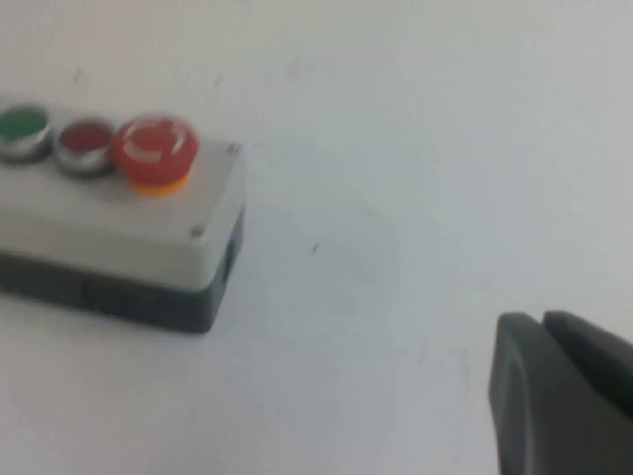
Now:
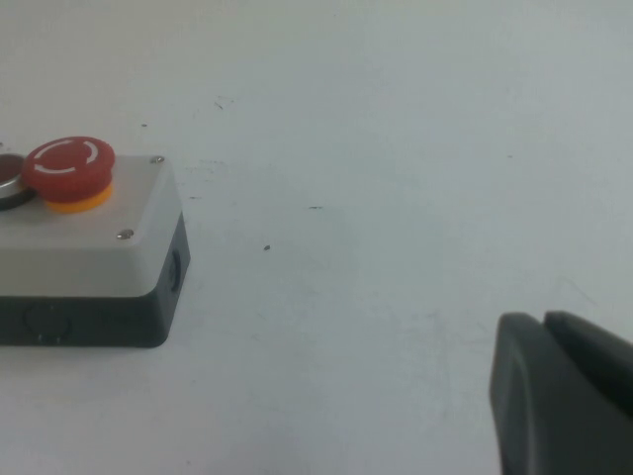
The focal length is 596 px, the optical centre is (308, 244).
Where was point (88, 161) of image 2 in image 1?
[174, 150]
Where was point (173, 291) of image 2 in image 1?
[223, 282]
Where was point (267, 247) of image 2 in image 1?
[314, 248]
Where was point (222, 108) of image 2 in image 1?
[291, 88]
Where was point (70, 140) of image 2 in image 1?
[158, 119]
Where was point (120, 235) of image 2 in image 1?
[191, 231]
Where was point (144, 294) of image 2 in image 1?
[200, 289]
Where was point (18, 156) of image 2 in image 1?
[107, 125]
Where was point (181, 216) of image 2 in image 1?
[243, 208]
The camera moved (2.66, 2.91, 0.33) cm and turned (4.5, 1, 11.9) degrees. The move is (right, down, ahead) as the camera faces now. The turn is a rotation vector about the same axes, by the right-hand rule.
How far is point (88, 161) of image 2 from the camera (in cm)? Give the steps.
Match in image 1: (174, 150)
Lens distortion: small
Corrected for the turn = (174, 150) rotated by (-4.5, -1, -11.9) degrees = (152, 227)
Parallax in y = 227 - 161 = 66 px
Pixels from centre = 227 - 244 = -17 px
Depth = (focal length * move down - pixels from centre * move ahead) / parallax = (596 * 2.91 - (-17) * 0.33) / 66 = (1734.36 - (-5.61)) / 66 = 1739.97 / 66 = 26.4 cm
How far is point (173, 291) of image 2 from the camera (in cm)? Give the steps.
Match in image 1: (223, 282)
Lens distortion: small
Corrected for the turn = (223, 282) rotated by (-4.5, -1, -11.9) degrees = (226, 347)
Parallax in y = 347 - 291 = 56 px
Pixels from centre = 347 - 244 = 103 px
Depth = (focal length * move down - pixels from centre * move ahead) / parallax = (596 * 2.91 - 103 * 0.33) / 56 = (1734.36 - 33.99) / 56 = 1700.37 / 56 = 30.4 cm
